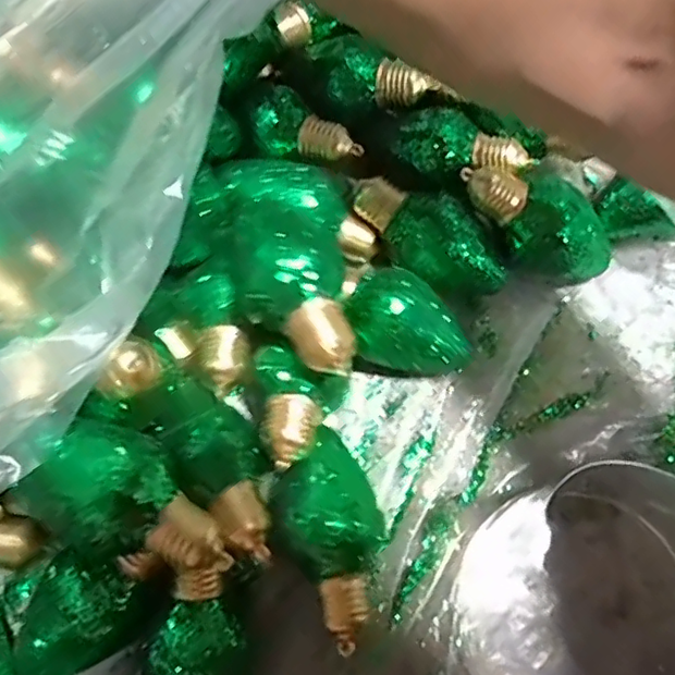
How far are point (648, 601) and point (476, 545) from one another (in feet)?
0.31

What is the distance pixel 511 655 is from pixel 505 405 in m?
0.13

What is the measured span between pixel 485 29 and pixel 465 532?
0.24 metres

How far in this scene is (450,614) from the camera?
0.32m

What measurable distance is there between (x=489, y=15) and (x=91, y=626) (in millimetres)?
292

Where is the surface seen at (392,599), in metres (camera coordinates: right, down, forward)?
(0.028, 0.134, 0.320)

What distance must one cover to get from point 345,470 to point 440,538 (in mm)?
67

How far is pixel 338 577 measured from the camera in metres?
0.29

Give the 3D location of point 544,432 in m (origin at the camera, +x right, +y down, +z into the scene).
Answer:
(0.115, 0.053, 0.349)

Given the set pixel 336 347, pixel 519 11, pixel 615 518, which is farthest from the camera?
pixel 615 518

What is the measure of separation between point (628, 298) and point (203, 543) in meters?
0.28

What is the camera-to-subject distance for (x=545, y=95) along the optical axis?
220 mm

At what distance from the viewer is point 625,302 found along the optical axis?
1.228ft

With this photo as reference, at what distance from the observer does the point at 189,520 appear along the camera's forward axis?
262 millimetres

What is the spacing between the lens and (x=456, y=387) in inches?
13.99

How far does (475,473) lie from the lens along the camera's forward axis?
0.34 m

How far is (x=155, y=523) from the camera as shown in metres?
0.26

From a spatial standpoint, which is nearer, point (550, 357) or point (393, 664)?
point (393, 664)

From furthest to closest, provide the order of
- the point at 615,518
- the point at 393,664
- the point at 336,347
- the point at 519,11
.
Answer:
the point at 615,518 > the point at 393,664 > the point at 336,347 > the point at 519,11

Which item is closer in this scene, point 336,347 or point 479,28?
point 479,28

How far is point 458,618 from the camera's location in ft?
1.05

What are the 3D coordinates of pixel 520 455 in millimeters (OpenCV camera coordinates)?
(101, 65, 347)

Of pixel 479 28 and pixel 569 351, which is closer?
pixel 479 28
